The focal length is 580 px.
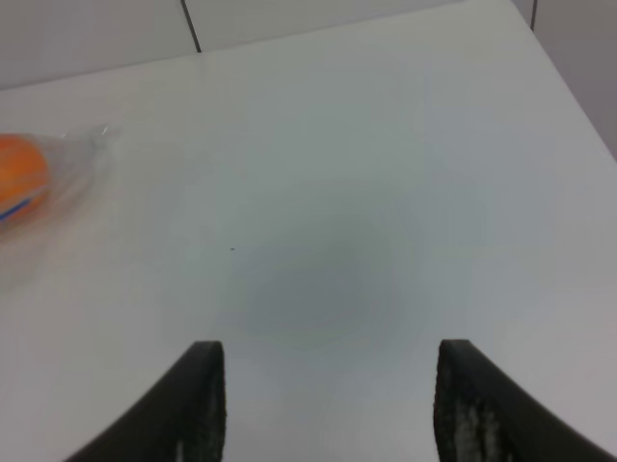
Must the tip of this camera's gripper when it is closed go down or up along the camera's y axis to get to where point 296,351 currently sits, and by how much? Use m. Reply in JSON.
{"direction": "down", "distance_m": 0.051}

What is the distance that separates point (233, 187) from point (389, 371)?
0.737ft

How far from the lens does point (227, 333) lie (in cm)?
42.4

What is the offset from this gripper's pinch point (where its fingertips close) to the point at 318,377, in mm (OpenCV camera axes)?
(4, 66, 271)

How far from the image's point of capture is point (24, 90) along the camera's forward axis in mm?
667

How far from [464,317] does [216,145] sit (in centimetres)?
28.9

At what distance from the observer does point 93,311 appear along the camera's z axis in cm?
45.9

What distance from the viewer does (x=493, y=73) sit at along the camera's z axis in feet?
1.865

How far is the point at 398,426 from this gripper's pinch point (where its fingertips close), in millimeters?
262

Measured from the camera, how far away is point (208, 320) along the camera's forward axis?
434 millimetres

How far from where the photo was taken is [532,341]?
1.258 ft

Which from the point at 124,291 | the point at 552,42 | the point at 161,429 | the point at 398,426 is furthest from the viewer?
the point at 552,42

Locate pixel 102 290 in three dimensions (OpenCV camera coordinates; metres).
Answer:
(-0.164, 0.045, 0.470)

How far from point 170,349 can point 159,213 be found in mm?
140

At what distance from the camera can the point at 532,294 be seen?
16.01 inches

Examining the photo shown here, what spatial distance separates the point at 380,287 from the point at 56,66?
0.469 metres

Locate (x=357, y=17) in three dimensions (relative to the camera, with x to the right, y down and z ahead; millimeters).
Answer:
(56, -239, 644)

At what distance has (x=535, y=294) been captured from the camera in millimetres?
406

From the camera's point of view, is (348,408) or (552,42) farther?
(552,42)

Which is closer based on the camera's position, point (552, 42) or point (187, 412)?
point (187, 412)

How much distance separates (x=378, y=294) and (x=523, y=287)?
0.101 metres

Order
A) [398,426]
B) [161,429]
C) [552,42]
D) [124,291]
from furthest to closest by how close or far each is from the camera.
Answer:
[552,42] → [124,291] → [398,426] → [161,429]

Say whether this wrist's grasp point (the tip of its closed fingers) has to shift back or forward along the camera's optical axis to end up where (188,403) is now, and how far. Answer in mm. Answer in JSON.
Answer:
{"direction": "back", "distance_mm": 26}

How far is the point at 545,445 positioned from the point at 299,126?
502mm

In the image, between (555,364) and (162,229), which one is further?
(162,229)

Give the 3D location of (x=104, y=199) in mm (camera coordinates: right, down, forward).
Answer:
(-184, -32, 534)

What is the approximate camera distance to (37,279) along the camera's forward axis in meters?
0.490
